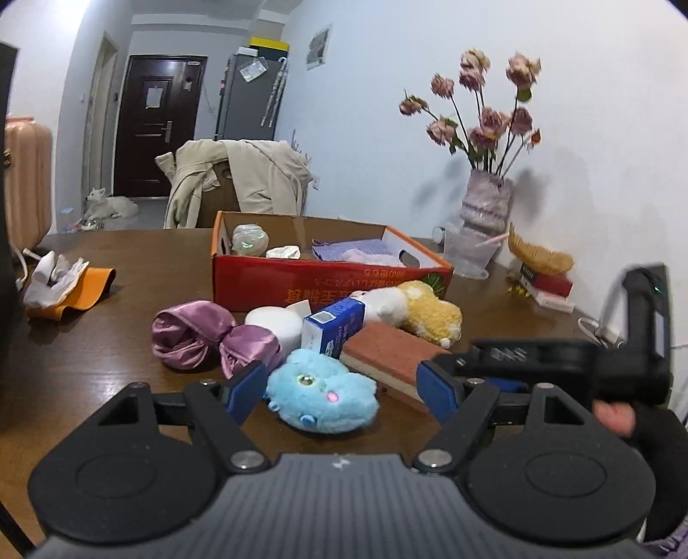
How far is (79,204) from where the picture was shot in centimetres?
233.5

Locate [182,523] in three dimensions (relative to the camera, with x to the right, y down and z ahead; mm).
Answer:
(-27, 39, 37)

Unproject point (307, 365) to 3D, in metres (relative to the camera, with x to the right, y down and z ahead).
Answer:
(-0.028, 0.061, 0.243)

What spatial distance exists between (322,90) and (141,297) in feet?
6.658

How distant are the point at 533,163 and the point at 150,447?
94.7 centimetres

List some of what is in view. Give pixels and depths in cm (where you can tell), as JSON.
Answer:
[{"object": "white roll", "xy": [274, 325]}, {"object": "beige coat", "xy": [240, 181], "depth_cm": 109.0}, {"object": "fluffy blue plush", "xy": [322, 396], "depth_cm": 22.0}, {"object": "red cardboard box", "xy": [330, 284], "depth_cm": 38.8}]

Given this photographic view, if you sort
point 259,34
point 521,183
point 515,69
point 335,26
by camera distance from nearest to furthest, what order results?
point 515,69
point 521,183
point 335,26
point 259,34

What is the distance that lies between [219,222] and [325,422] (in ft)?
1.166

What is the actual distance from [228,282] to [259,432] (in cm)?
17.9

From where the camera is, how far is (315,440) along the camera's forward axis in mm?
223

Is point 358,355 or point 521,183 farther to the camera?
point 521,183

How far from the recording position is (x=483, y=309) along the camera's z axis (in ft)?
1.696

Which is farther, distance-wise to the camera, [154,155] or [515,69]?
[154,155]

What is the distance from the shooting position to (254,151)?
1.089m

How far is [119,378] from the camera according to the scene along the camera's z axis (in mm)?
223

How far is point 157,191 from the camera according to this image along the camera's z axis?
387.7 cm

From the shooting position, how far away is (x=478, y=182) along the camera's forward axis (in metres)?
0.759

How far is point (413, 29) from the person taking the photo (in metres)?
1.060
